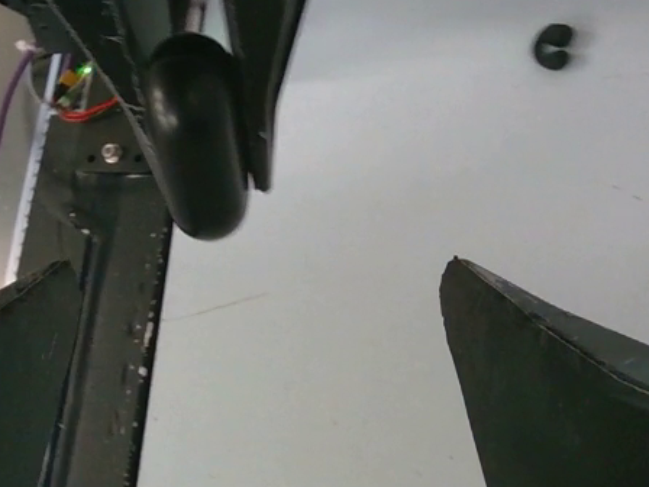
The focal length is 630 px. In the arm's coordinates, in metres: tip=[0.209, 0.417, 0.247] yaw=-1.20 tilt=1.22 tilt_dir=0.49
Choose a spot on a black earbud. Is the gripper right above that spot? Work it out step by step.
Black earbud: pixel (552, 42)
Spot straight below the gripper: (387, 349)
Gap right in the image ~ 0.108 m
Gap up in the image ~ 0.169 m
Image right, in the arm's axes = (cos(yaw), sin(yaw)) = (cos(-1.20), sin(-1.20)) = (0.362, -0.932)
Image up, in the arm's axes = (-sin(yaw), cos(yaw)) = (0.932, 0.362)
Move = gap right * image right + gap up * image up = 0.108 * (0.362, -0.932) + 0.169 * (0.932, 0.362) = (0.197, -0.039) m
Goal = tip + move = (0.209, 0.417) + (0.197, -0.039) = (0.406, 0.378) m
Distance to move = sqrt(0.197**2 + (-0.039)**2) = 0.201 m
Lined up (within 0.02 m)? 0.201 >= 0.02, so no
